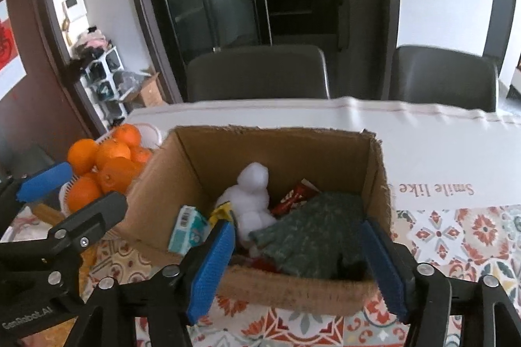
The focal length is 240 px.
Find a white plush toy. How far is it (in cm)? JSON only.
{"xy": [248, 196], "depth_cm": 27.0}
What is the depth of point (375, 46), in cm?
137.8
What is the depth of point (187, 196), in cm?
29.7
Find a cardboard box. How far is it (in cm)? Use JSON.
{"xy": [196, 163], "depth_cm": 29.8}
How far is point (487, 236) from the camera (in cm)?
27.2
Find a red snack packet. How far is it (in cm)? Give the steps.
Pixel: (304, 189)
Endpoints: (272, 213), (312, 184)
Size in the image = √((312 − 272)² + (213 − 184)²) = 49 px
Physical size ≈ 6.0 cm
Distance from the camera = focal length × physical size ÷ size in the image = 240 × 6.0 ÷ 49 = 29.4 cm
